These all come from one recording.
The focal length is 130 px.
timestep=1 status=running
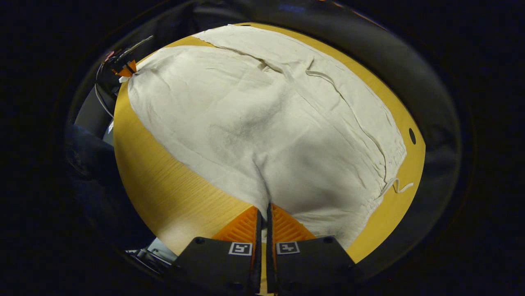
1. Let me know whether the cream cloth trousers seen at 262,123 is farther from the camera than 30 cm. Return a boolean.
False
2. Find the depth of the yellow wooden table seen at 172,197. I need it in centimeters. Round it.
14 cm
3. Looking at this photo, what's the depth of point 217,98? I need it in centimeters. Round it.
17 cm
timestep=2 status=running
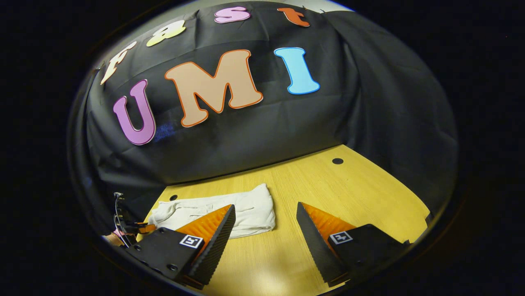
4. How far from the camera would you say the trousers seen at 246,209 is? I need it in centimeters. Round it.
38 cm
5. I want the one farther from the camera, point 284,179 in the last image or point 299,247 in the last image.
Point 284,179 in the last image
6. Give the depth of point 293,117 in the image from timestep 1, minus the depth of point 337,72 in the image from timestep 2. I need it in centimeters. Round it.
-32 cm
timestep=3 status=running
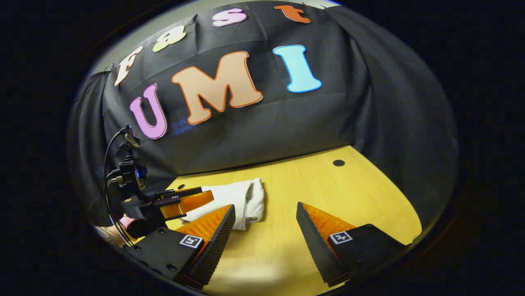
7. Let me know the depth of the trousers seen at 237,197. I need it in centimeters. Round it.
43 cm
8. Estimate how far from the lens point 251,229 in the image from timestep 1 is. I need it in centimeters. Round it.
9 cm
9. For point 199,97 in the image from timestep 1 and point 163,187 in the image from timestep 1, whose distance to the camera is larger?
Point 199,97 in the image from timestep 1
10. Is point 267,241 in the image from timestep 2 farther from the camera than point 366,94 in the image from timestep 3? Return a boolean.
False
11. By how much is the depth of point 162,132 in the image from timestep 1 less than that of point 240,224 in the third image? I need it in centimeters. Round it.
17 cm
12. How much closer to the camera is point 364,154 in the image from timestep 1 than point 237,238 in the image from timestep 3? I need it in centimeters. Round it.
15 cm
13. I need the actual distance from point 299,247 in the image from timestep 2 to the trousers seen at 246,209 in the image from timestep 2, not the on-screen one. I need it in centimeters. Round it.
21 cm
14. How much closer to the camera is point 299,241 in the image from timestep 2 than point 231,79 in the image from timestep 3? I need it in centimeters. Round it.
21 cm
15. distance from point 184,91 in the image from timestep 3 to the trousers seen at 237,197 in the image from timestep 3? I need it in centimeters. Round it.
55 cm
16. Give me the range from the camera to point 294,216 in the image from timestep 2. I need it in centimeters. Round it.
35 cm
